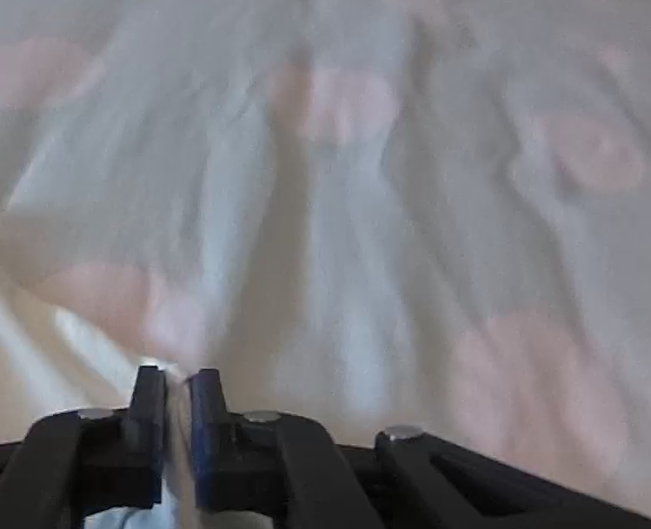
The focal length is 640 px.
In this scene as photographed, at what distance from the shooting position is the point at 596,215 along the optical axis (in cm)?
27.9

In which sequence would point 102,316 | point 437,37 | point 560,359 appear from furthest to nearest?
point 437,37
point 560,359
point 102,316

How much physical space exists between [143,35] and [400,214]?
0.567 feet

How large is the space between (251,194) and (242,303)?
5.4 centimetres

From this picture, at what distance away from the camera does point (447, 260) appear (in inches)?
9.24

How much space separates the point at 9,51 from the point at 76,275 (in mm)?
165

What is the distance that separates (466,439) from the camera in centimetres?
18.1

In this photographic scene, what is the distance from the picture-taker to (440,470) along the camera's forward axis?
0.086 metres

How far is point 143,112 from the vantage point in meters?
0.264

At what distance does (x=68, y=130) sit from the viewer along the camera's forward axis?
0.246 m

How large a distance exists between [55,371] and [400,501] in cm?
9.8

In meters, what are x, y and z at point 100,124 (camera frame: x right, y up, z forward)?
(-0.092, 0.058, 0.253)

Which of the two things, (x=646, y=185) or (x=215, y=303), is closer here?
(x=215, y=303)

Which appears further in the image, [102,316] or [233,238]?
[233,238]

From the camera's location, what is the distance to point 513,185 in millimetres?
280

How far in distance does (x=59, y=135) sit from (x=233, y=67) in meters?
0.100

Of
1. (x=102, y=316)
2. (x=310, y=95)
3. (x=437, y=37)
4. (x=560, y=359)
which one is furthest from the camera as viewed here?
(x=437, y=37)

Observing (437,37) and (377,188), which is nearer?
(377,188)

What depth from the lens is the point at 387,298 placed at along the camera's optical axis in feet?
0.704

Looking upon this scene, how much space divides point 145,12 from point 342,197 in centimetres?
18.1

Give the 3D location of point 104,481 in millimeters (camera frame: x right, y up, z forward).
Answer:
(-30, -31, 85)

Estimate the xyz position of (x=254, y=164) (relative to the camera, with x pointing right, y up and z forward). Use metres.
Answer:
(-0.027, 0.039, 0.251)

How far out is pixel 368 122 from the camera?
292mm
